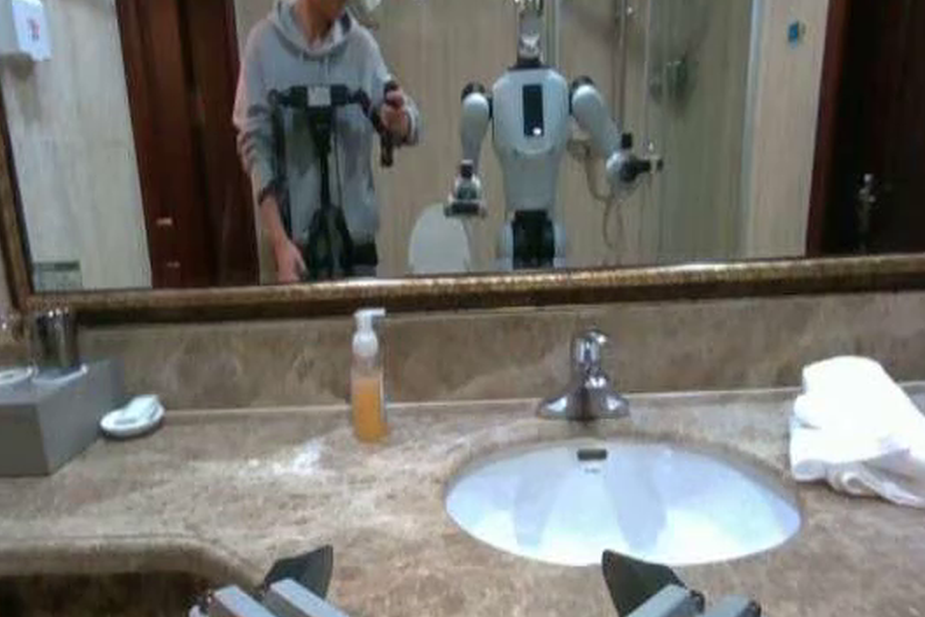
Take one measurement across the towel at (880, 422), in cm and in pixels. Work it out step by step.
Actual size ~ 11.7 cm
Opposite edges: (864, 494), (890, 378)
Size in pixels = sqrt((890 - 864)**2 + (494 - 378)**2) = 119 px
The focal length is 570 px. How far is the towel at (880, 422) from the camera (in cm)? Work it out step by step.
Depth = focal length * actual size / size in pixels = 570 * 11.7 / 119 = 56.0 cm
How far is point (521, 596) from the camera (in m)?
0.47
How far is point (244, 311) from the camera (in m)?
0.83
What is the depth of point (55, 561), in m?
0.58
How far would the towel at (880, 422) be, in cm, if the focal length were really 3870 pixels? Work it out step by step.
Depth = focal length * actual size / size in pixels = 3870 * 11.7 / 119 = 380.5 cm
